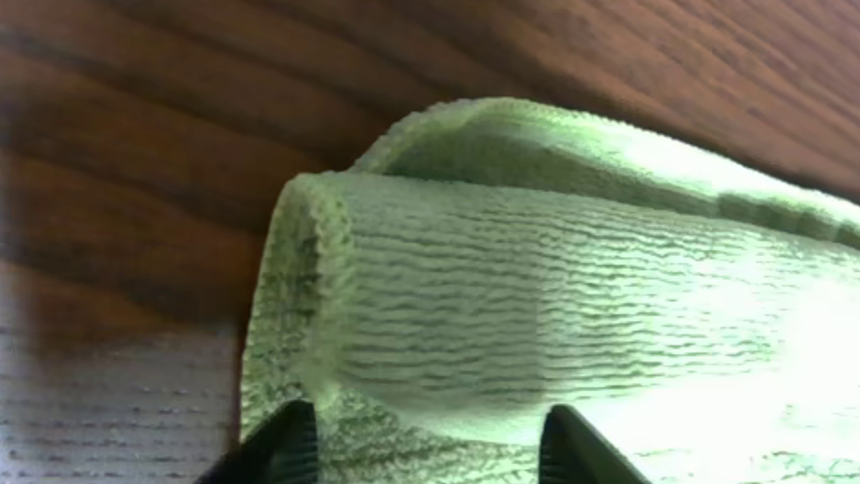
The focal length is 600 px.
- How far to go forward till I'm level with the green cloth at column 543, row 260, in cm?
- That'd be 2.1 centimetres.
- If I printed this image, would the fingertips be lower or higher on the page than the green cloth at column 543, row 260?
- The fingertips are lower in the image.
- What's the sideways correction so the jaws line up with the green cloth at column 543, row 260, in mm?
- For the green cloth at column 543, row 260: 22 millimetres to the right.
